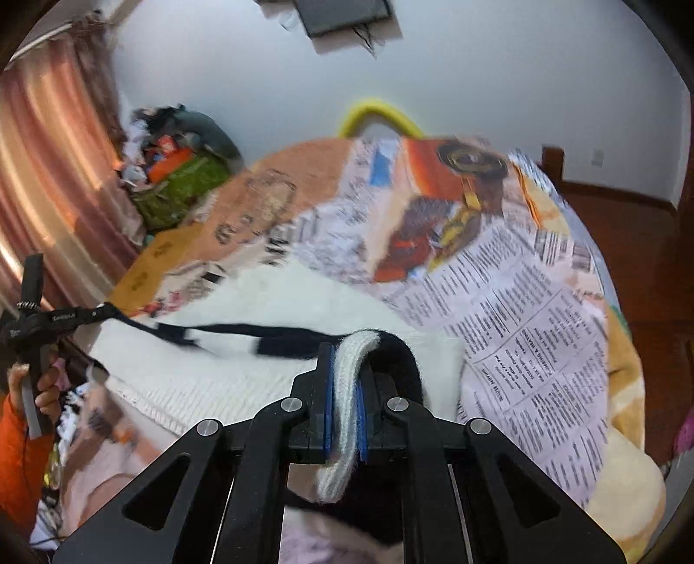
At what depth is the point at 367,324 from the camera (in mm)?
207

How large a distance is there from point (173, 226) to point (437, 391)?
1830 mm

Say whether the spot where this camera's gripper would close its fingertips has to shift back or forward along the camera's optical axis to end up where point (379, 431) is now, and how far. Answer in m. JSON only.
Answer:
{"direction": "back", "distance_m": 0.059}

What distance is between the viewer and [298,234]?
0.395 m

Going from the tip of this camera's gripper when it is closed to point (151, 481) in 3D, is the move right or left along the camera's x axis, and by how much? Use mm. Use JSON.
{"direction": "left", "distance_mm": 47}

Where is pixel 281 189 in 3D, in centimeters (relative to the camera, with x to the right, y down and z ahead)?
(-13.0, -22.4, 57.4)

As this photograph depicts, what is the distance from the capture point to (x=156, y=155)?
1254mm

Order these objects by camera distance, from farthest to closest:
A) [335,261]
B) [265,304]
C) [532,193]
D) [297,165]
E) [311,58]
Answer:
1. [311,58]
2. [297,165]
3. [532,193]
4. [335,261]
5. [265,304]

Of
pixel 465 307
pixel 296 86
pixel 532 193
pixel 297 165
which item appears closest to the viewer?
pixel 465 307

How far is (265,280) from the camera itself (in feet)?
0.989

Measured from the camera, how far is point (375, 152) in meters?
0.551

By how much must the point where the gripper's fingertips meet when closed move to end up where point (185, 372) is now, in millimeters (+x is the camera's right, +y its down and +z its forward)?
(-110, 23, 32)

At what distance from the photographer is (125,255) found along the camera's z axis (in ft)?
4.381

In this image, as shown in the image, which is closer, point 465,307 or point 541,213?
point 465,307

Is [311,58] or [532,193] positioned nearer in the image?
[532,193]

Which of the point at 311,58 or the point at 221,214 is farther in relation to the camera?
the point at 311,58

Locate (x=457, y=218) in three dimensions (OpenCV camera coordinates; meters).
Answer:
(0.121, -0.071, 0.249)

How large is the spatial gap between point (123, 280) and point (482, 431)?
1037 millimetres

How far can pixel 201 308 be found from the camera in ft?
1.111

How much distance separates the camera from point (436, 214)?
10.77 inches

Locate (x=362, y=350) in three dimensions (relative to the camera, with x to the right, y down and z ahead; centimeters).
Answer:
(0.9, 2.5, 10.5)

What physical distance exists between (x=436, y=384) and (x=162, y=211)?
181.5cm

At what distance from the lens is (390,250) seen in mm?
277

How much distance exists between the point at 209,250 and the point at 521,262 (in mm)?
585

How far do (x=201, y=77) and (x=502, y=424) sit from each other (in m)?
1.918

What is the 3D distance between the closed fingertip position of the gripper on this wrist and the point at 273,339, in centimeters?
10.5

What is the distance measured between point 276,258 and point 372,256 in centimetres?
16.5
